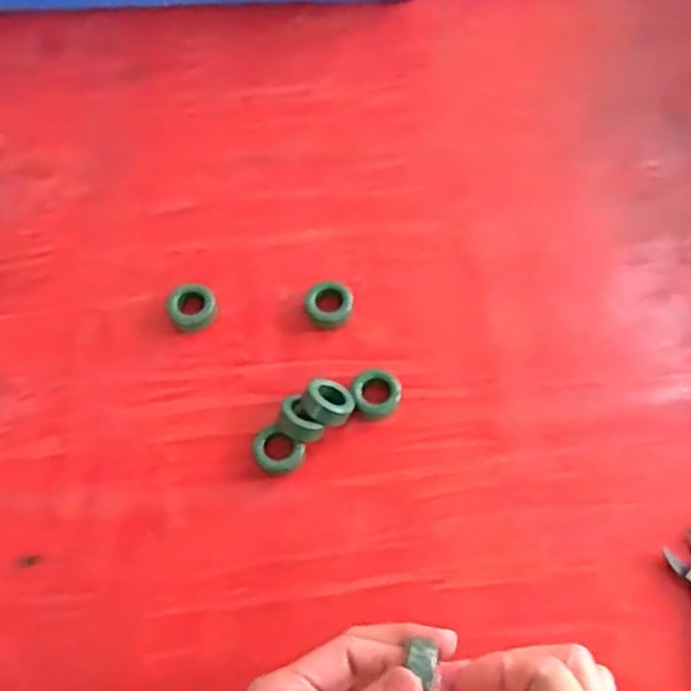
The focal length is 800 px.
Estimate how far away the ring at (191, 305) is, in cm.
52.7
